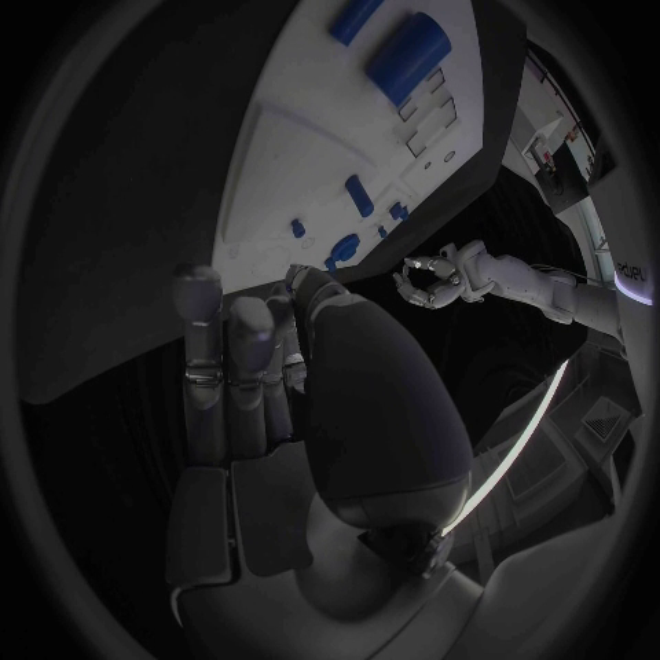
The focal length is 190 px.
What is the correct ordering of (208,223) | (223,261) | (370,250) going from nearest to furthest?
(208,223) → (223,261) → (370,250)

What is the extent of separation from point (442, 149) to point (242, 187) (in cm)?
26.4

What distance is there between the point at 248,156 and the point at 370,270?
56.3 centimetres

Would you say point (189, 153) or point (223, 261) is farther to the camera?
point (223, 261)

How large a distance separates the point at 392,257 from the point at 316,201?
52.3 cm

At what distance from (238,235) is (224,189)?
0.037 metres

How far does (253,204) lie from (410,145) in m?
0.162

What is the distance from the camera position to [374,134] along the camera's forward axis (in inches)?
5.45

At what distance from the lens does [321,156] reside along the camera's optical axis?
4.89 inches

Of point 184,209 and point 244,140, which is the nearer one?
point 244,140

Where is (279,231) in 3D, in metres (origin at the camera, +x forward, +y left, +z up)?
(0.180, 0.047, 0.082)

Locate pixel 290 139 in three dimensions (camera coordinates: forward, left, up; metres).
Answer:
(0.099, 0.023, 0.103)

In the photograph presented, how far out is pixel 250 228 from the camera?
0.494 feet

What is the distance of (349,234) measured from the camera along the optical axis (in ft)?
0.993

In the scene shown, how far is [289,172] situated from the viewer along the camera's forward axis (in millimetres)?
123

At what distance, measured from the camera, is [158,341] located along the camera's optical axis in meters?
0.216

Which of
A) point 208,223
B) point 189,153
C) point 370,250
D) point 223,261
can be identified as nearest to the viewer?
point 189,153

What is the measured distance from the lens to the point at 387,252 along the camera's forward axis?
20.96 inches

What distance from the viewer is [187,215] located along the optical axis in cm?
11.6

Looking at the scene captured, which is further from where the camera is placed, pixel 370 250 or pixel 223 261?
pixel 370 250

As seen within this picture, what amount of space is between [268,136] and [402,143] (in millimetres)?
163

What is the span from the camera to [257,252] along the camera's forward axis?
0.682 ft

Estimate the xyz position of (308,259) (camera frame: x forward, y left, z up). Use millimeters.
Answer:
(300, 27, 94)
